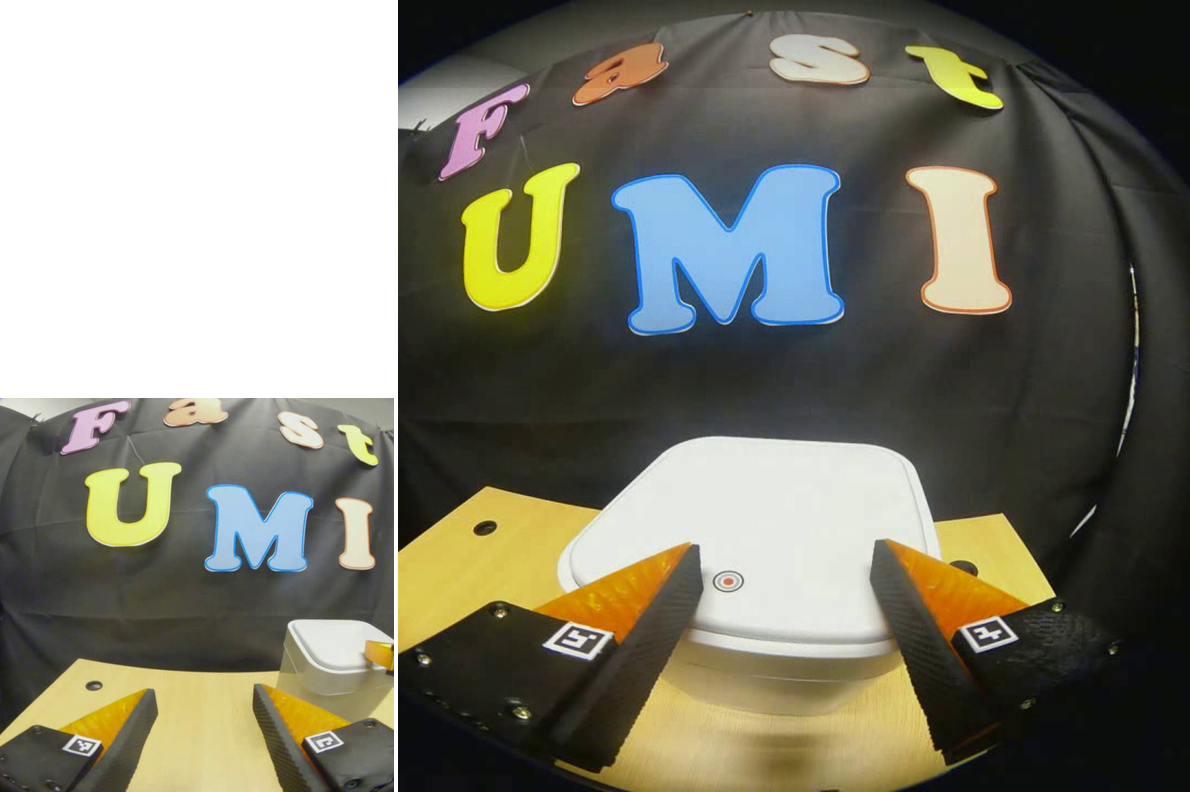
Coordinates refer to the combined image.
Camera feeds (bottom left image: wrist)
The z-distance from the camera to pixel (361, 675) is 231 mm.
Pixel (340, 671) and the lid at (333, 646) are 78 mm apart.
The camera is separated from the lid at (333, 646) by 311 mm.
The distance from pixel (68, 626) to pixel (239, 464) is 970 mm.
